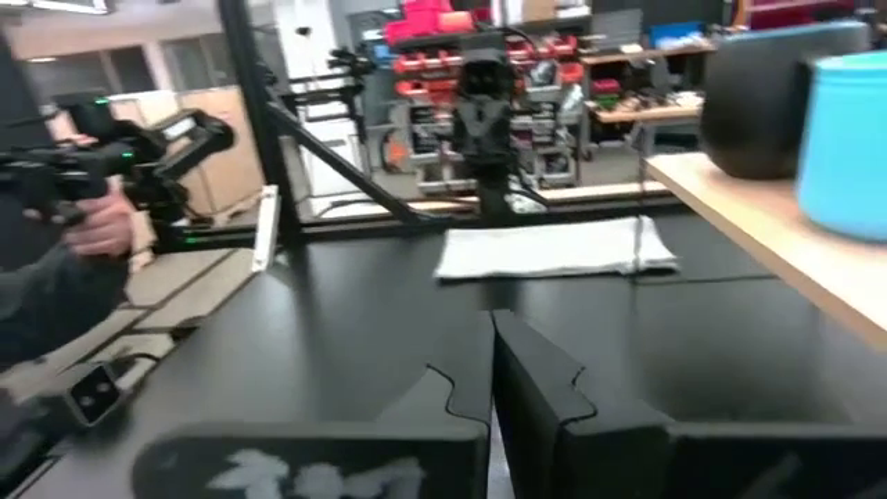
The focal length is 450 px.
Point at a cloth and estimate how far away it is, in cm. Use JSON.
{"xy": [574, 248], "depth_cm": 61.1}
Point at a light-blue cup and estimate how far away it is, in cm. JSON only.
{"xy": [841, 178], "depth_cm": 23.7}
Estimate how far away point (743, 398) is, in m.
0.34
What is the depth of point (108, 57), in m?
3.38
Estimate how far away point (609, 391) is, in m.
0.07
